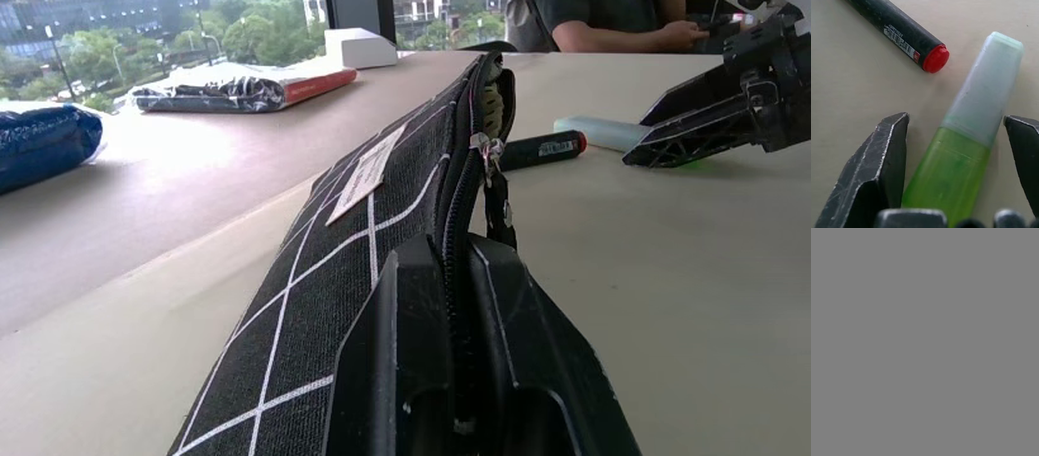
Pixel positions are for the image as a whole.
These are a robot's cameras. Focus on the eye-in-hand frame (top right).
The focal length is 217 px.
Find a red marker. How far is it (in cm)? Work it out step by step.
Location: (882, 17)
Endpoints: (871, 23), (890, 1)
Size in pixels = √((890 - 871)² + (23 - 1)²) = 29 px
Real size ≈ 1.7 cm
Distance = focal length × real size / size in pixels = 217 × 1.7 / 29 = 12.7 cm
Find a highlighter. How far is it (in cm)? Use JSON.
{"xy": [967, 145], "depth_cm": 9.2}
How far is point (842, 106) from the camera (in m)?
0.10
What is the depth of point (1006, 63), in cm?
11.7
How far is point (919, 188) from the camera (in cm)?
8.3
